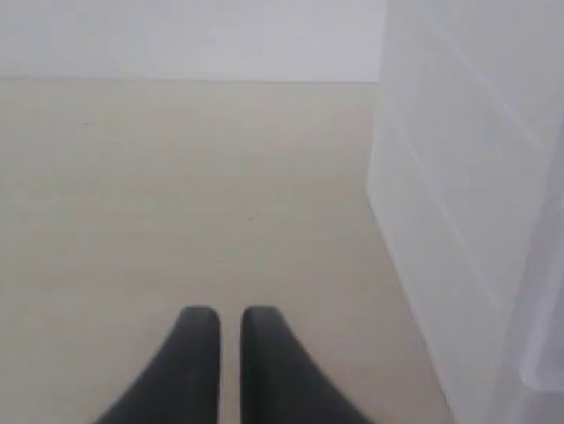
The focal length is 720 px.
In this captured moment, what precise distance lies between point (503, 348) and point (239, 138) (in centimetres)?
32.0

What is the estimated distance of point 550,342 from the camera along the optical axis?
0.868 feet

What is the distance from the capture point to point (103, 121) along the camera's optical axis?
0.582m

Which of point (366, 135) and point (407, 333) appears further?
point (366, 135)

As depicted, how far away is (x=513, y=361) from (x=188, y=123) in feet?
1.199

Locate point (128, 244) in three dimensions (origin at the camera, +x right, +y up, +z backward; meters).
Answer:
(-0.095, -0.020, -0.441)

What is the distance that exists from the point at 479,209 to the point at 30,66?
0.486 meters

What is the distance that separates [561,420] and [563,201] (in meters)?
0.095

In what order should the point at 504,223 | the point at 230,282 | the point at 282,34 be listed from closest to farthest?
the point at 504,223, the point at 230,282, the point at 282,34

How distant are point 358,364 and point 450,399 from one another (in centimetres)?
4.6

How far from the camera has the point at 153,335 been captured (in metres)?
0.374

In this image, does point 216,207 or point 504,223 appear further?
point 216,207

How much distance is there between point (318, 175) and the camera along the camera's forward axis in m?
0.514

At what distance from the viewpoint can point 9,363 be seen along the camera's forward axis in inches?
13.95

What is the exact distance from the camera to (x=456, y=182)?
0.327m

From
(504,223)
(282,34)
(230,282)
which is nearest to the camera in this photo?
(504,223)

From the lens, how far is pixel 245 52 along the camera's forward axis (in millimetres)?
644

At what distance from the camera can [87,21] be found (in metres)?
0.626

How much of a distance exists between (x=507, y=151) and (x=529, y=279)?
4.7 cm

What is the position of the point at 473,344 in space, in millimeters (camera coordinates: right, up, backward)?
(80, -55, -311)

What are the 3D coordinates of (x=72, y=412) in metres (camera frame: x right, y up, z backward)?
(-0.096, -0.092, -0.330)

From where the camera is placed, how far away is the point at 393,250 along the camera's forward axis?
43.6 cm

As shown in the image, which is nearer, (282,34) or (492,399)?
(492,399)
